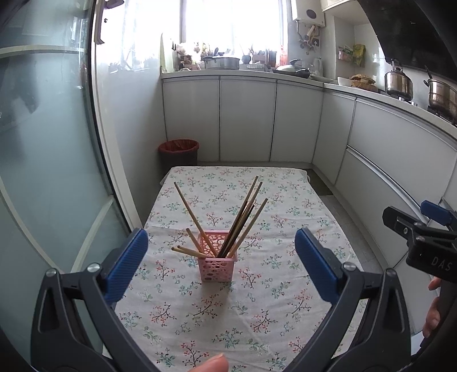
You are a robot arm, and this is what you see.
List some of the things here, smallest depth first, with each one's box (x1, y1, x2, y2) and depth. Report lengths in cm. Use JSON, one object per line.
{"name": "pink plastic basket", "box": [198, 231, 237, 282], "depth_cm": 31.6}
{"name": "wooden chopstick", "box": [217, 182, 263, 258], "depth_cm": 32.0}
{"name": "white bowl", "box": [337, 77, 352, 87], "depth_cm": 83.6}
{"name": "brown trash can", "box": [158, 139, 199, 175], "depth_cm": 99.6}
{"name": "stainless steel pot", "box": [202, 56, 240, 70], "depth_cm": 101.2}

